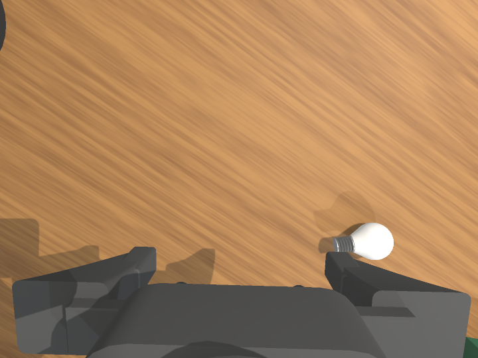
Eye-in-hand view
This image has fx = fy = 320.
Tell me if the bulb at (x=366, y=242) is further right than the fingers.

Yes.

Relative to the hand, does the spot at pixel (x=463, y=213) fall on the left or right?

Right.

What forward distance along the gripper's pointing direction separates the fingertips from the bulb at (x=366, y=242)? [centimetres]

10 cm.

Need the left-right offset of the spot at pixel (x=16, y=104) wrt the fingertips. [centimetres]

Left 18 cm.

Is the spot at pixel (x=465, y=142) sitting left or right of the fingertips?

Right.

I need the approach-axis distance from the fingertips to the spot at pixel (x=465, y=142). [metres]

0.13 m.

